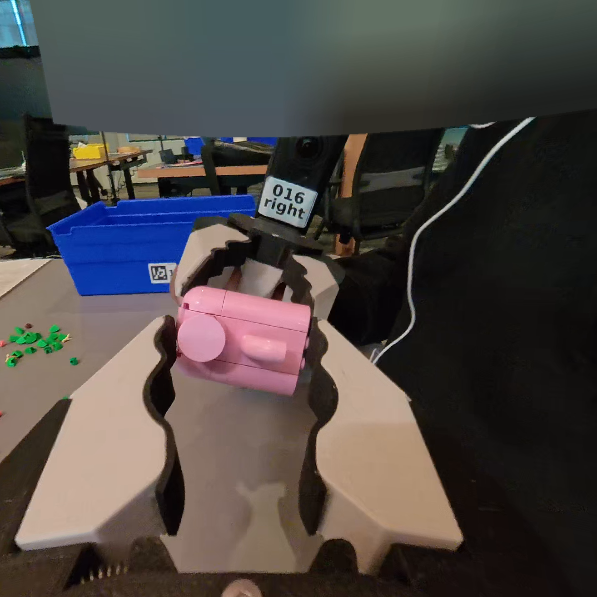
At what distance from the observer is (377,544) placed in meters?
0.060

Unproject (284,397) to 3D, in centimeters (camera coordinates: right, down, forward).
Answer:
(-1.3, 9.1, 31.8)

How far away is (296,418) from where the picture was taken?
0.294 m

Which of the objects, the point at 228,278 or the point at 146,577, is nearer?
the point at 146,577

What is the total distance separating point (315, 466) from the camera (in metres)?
0.071

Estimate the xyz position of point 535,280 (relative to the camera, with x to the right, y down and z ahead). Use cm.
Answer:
(12.1, -0.6, 21.2)

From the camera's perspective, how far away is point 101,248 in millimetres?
486

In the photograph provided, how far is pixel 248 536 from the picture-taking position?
195mm

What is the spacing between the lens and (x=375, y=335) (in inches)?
16.35

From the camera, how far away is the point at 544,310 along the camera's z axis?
0.205m

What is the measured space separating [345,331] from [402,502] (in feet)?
1.131

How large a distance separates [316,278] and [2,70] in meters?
6.873

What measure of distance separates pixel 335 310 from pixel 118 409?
0.329m

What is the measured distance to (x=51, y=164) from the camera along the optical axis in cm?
202.2

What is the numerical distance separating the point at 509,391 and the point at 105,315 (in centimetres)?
44.8

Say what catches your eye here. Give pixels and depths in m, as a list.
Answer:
- pink lego pig (241, 344): 0.132 m
- blue bin (119, 247): 0.490 m

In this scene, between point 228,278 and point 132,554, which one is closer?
point 132,554
